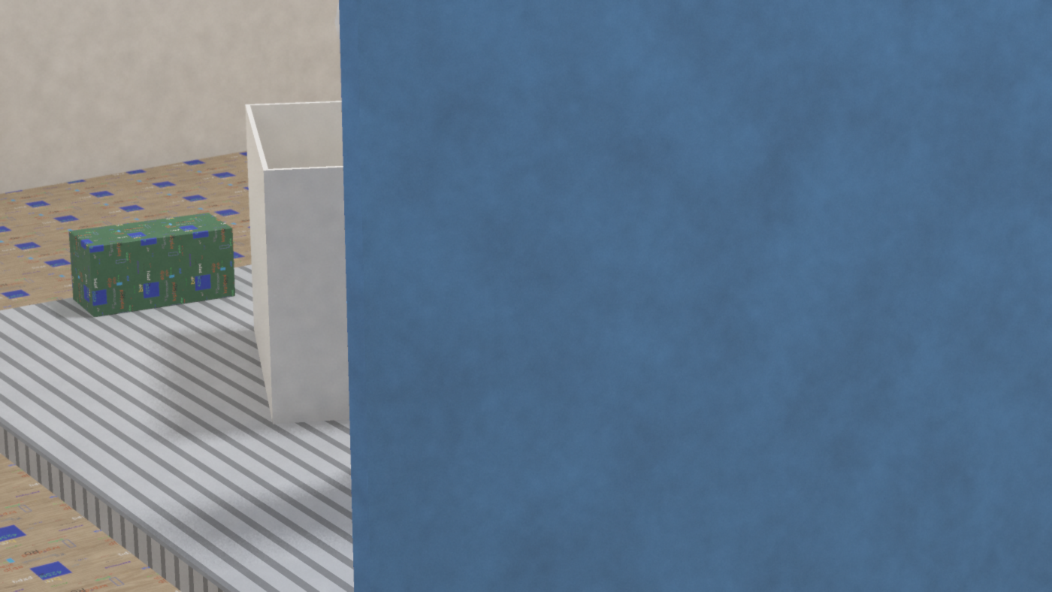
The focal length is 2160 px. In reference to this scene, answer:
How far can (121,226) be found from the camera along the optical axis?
7.059 ft

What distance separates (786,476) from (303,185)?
0.501 meters

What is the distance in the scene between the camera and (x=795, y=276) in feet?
4.768

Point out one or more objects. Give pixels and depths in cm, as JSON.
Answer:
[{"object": "box", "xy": [152, 264], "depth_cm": 211.7}]

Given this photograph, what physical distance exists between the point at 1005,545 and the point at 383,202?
656 mm

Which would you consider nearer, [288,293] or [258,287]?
[288,293]

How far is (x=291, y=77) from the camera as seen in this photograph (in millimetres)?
5999

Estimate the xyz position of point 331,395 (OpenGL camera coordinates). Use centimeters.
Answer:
(-16.4, -8.4, -182.2)

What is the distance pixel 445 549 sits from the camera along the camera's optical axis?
1.334 m

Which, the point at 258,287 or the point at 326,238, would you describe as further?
the point at 258,287

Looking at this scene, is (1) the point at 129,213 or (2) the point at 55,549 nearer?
(2) the point at 55,549

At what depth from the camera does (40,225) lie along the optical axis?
5.207 metres

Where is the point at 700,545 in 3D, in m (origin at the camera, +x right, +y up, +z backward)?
(0.118, -0.169, -1.463)

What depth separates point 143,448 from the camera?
176.5 cm

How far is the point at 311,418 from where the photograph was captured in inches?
71.84

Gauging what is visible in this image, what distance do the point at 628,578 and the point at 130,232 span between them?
2.864ft

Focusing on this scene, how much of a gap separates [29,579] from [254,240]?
1471mm

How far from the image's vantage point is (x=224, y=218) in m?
5.273
